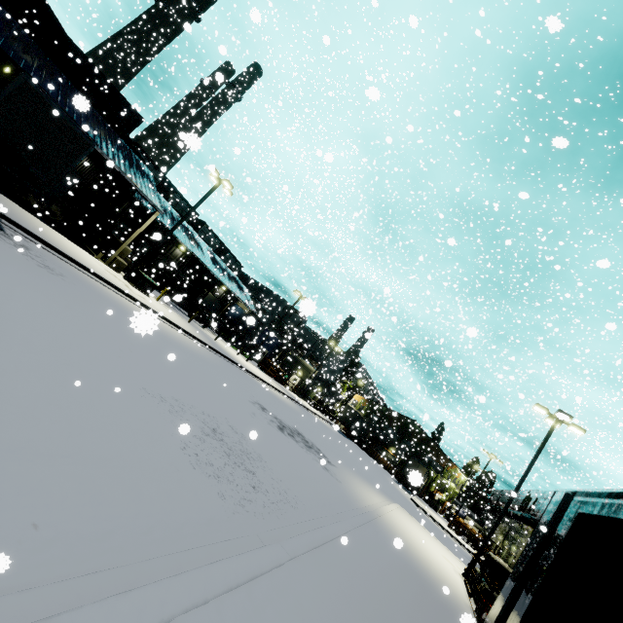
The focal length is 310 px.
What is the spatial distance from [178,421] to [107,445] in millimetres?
2836

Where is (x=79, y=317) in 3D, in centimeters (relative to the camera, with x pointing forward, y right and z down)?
(895, -667, 18)

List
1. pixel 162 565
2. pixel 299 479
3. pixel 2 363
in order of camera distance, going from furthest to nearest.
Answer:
pixel 299 479 → pixel 2 363 → pixel 162 565

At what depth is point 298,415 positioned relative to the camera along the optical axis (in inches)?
1115

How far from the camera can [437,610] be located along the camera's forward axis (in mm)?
8281

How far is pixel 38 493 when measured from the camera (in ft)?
10.8

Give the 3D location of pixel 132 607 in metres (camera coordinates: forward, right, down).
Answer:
(2.62, -1.50, 2.50)

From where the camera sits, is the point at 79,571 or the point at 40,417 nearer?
the point at 79,571

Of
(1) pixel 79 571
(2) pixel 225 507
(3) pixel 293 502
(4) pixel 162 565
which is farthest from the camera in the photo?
(3) pixel 293 502

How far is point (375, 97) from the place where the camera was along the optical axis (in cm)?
323

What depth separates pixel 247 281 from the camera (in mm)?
51562

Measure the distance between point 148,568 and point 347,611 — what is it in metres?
3.55

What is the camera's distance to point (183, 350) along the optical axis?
1581 centimetres

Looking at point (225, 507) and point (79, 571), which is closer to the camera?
point (79, 571)

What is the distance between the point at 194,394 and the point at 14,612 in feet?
27.8

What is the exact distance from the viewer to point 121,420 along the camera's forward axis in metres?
5.74

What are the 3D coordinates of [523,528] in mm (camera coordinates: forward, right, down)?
(39062, 26550, 27161)

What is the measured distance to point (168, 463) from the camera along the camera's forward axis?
5637 mm

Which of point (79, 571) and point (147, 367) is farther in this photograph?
point (147, 367)

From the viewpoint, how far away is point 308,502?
9.27 meters

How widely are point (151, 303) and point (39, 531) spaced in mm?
19393

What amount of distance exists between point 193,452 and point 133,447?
66.5 inches

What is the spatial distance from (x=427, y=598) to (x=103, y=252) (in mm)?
27740
